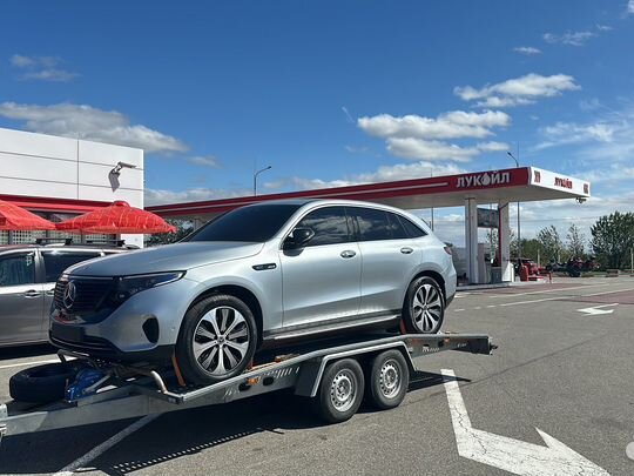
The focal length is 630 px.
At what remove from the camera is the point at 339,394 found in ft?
19.7

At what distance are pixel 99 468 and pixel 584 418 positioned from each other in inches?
179

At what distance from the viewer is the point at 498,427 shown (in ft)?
19.3

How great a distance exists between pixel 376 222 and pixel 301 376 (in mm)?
2005

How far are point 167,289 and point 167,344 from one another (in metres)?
0.42

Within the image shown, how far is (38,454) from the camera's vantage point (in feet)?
17.0

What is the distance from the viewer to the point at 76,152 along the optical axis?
21.6m

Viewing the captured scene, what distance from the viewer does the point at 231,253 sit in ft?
17.6

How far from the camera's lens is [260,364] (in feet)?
18.2

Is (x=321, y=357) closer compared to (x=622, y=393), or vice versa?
(x=321, y=357)

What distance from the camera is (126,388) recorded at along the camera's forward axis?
4.91 m

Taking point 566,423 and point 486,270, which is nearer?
point 566,423

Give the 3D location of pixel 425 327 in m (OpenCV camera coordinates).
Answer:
(1.25, 1.03, 7.18)

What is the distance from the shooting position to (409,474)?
4.66 metres

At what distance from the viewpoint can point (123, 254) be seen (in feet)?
17.7

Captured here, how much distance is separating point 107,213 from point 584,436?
12.6 meters

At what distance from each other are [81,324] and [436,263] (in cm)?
402

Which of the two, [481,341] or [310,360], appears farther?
[481,341]

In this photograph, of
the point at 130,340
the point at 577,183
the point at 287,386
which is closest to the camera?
the point at 130,340

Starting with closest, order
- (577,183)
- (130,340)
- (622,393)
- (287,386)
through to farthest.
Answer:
(130,340)
(287,386)
(622,393)
(577,183)

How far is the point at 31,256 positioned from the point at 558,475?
25.0 ft

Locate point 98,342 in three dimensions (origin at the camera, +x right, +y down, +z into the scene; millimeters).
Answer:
(-1667, 796, 4799)

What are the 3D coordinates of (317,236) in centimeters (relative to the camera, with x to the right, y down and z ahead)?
(1, -1, 617)
